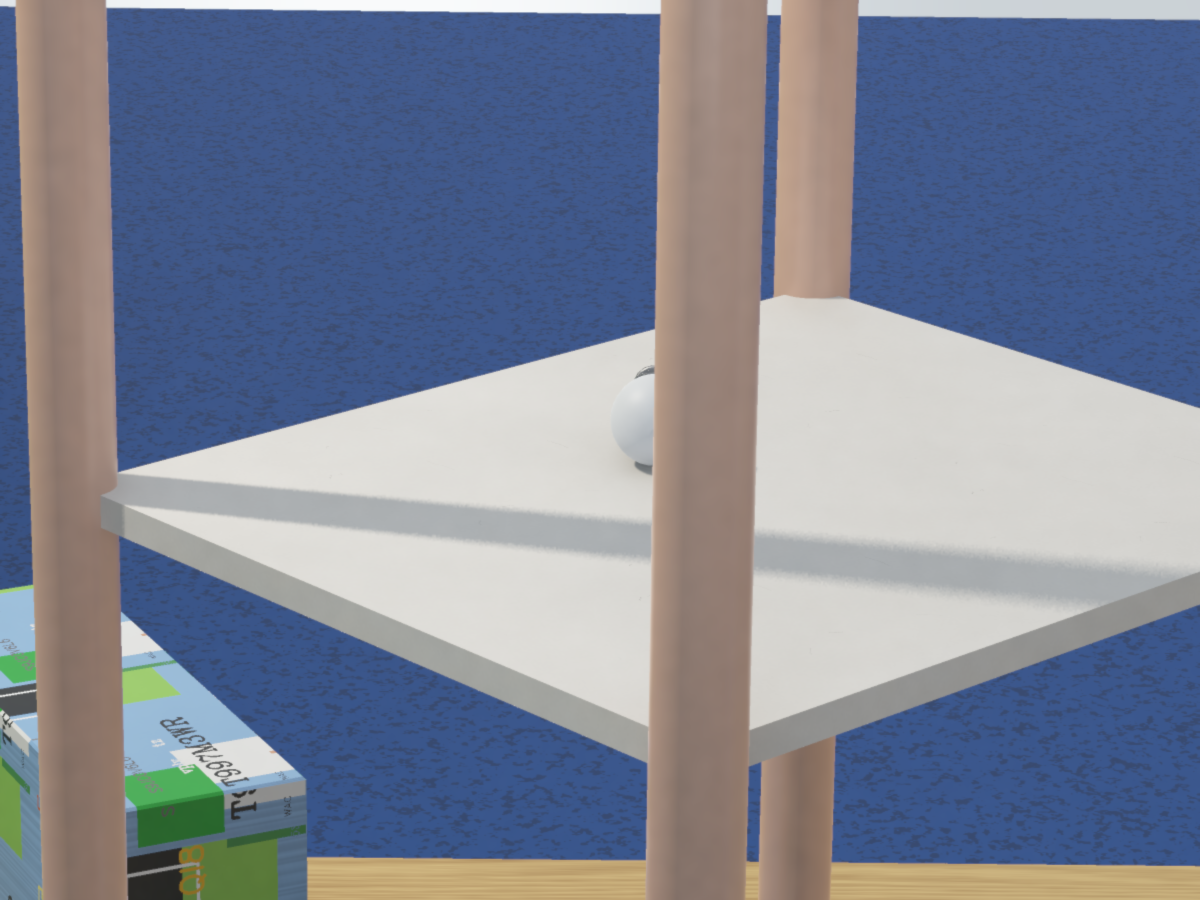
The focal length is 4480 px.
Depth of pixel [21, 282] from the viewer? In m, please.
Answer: about 4.5 meters
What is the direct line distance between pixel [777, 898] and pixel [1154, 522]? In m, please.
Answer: about 0.3 meters
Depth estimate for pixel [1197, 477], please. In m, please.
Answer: about 1.1 meters
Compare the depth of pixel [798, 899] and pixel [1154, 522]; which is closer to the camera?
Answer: pixel [1154, 522]
